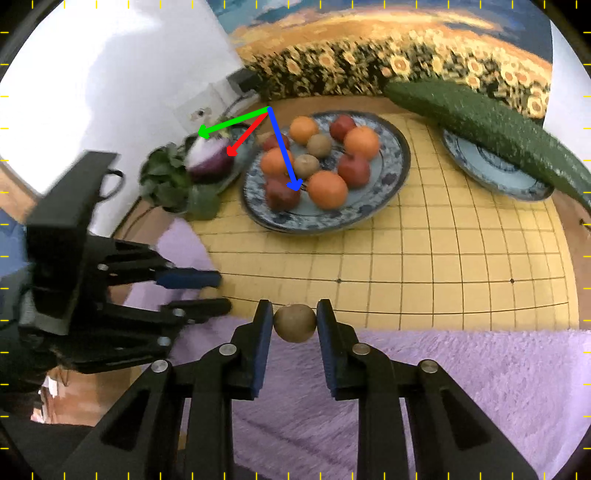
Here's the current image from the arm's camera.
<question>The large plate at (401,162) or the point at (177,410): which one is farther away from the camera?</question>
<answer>The large plate at (401,162).</answer>
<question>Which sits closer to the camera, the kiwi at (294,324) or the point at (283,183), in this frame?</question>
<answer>The kiwi at (294,324).</answer>
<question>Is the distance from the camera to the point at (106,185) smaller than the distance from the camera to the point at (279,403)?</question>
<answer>No.</answer>
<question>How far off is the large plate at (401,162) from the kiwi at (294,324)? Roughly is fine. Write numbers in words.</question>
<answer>Sixteen centimetres.</answer>
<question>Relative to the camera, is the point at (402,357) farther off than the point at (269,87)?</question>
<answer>No.</answer>
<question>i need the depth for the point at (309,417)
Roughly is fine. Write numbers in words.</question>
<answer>Eleven centimetres.</answer>
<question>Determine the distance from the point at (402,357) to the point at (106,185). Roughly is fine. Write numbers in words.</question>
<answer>Fifty-five centimetres.</answer>
